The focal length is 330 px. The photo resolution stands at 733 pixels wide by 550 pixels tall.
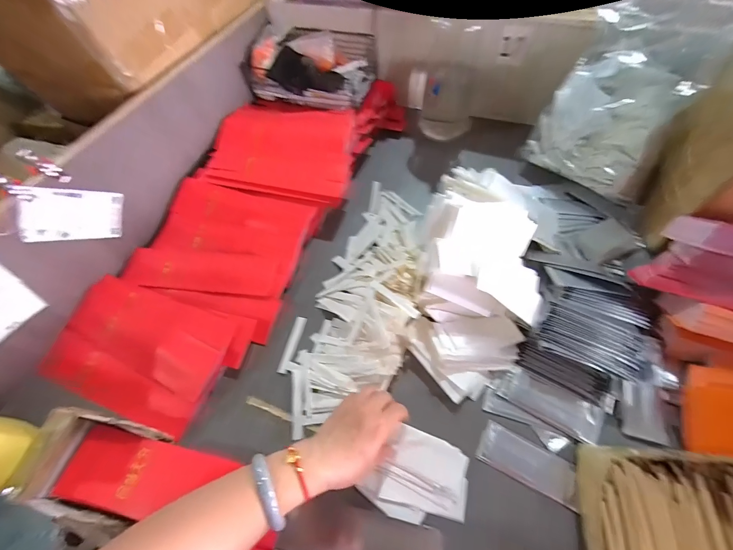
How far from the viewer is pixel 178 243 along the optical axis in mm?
601

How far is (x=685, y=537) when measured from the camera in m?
0.310

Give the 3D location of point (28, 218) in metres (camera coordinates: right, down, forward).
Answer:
(-0.463, -0.077, 0.448)

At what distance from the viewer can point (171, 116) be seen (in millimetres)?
596

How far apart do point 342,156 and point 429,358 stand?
0.414 meters

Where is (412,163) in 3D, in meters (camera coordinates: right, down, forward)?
(0.102, -0.245, 0.718)

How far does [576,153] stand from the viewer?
0.604 meters

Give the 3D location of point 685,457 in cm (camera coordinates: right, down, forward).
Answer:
(32.8, 18.7, 33.6)

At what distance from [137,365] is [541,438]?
0.563 meters

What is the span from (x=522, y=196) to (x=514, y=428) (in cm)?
36.4

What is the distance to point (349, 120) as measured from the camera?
66.3cm

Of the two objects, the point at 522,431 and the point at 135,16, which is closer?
the point at 522,431

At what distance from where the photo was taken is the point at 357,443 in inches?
13.34

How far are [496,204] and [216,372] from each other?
0.474 meters

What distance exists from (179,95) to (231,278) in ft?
1.153

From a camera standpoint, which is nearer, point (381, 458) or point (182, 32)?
point (381, 458)

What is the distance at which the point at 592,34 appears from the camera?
58.9cm

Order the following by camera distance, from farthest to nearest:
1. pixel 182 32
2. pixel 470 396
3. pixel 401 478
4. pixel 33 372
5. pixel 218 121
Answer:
pixel 218 121, pixel 182 32, pixel 33 372, pixel 470 396, pixel 401 478

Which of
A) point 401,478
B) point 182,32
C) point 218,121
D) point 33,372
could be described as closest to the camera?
point 401,478

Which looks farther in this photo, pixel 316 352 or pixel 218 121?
pixel 218 121

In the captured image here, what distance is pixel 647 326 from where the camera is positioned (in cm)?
43.9

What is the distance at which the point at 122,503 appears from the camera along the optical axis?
0.383m

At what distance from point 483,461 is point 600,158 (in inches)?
21.51
